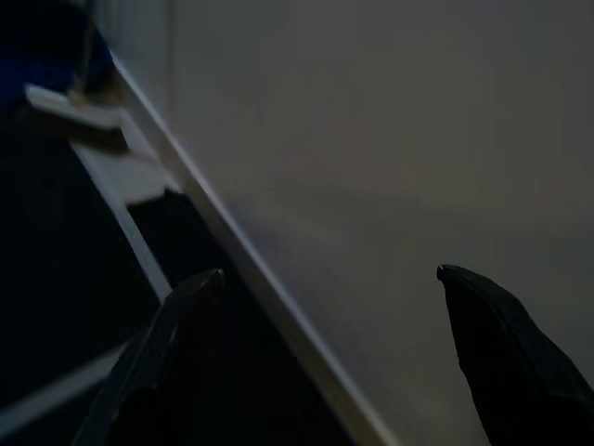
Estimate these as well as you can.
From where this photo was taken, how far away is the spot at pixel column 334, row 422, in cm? 80.2 centimeters, roughly.
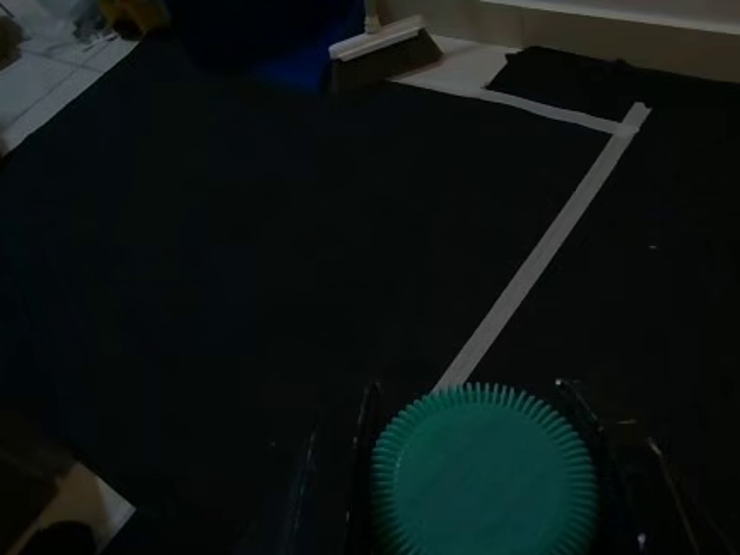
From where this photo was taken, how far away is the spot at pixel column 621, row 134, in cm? 124.2 centimeters, roughly.
